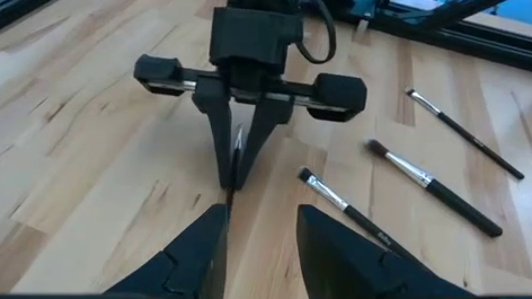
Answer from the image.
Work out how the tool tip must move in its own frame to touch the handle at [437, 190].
The hand-frame displacement from the fingertips to the handle at [437, 190] is 17.5 centimeters to the right, 8.2 centimeters down and 20.2 centimeters forward.
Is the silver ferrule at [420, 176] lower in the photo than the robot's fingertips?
No.
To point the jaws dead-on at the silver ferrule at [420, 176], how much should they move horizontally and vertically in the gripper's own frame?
Shift 16.5 centimeters to the right and 7.4 centimeters down.
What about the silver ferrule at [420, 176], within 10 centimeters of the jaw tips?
no
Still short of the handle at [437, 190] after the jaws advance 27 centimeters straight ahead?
no
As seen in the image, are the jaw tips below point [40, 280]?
No.
